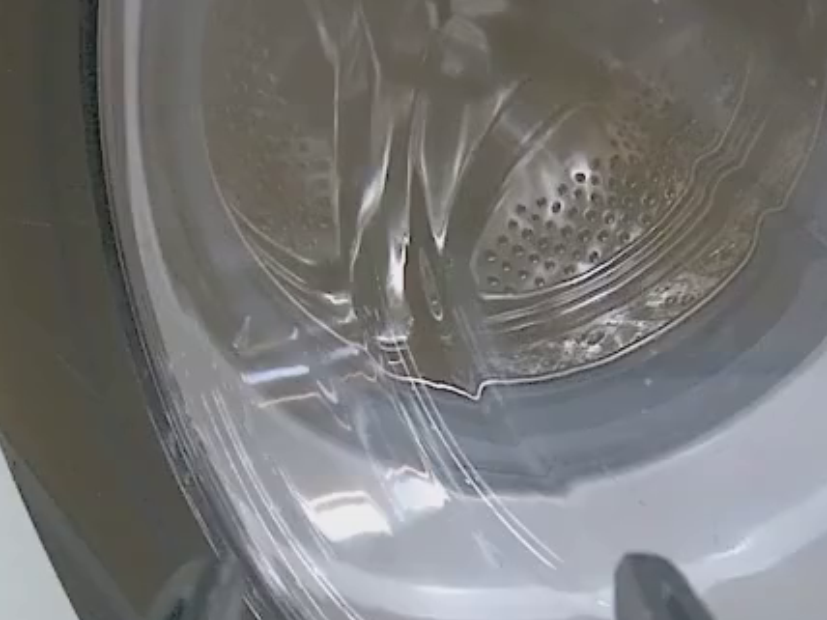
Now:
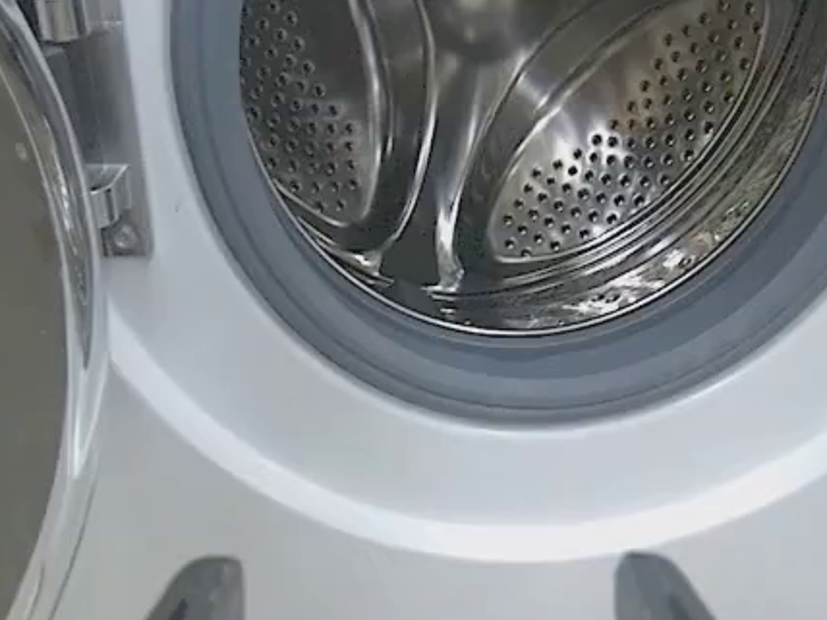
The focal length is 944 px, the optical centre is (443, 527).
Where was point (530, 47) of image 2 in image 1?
[513, 81]
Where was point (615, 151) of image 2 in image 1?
[598, 188]
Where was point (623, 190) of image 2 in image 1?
[606, 227]
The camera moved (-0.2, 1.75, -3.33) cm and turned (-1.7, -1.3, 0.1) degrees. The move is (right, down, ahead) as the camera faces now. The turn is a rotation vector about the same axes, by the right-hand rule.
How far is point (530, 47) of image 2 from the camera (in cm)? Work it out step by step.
Match in image 1: (513, 81)
Lens distortion: small
Corrected for the turn = (513, 81) rotated by (1.7, 1.3, -0.1) degrees = (535, 45)
Parallax in x = 535 - 530 = 5 px, too small to triangulate
Estimated depth ≈ 73.5 cm
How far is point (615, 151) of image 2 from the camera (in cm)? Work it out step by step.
Match in image 1: (598, 188)
Lens distortion: small
Corrected for the turn = (598, 188) rotated by (1.7, 1.3, -0.1) degrees = (621, 154)
Parallax in x = 621 - 615 = 6 px, too small to triangulate
Estimated depth ≈ 74.9 cm
